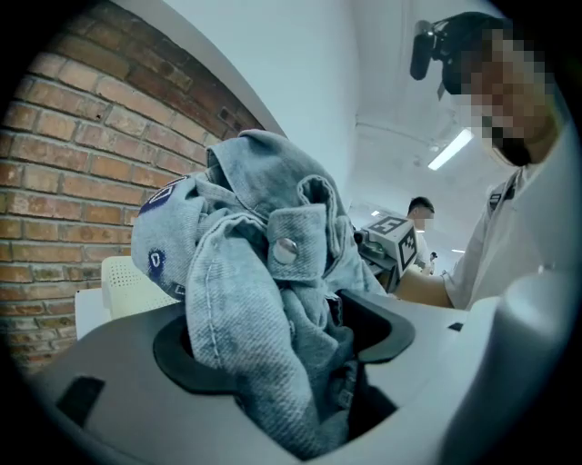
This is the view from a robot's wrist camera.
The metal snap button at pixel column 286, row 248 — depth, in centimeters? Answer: The distance between the lens and the metal snap button at pixel column 286, row 248 is 8.0 cm.
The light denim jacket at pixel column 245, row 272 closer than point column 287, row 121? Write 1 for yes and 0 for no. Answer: 1
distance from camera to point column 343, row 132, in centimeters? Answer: Point column 343, row 132 is at a depth of 121.9 cm.
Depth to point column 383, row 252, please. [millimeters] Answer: Point column 383, row 252 is at a depth of 178 mm.
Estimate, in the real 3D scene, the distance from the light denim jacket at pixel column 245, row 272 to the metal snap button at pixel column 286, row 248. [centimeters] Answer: Measured in 3D, the distance from the light denim jacket at pixel column 245, row 272 to the metal snap button at pixel column 286, row 248 is 2.7 cm.
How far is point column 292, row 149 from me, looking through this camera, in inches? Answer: Along the camera's viewing axis, point column 292, row 149 is 3.9 in out.
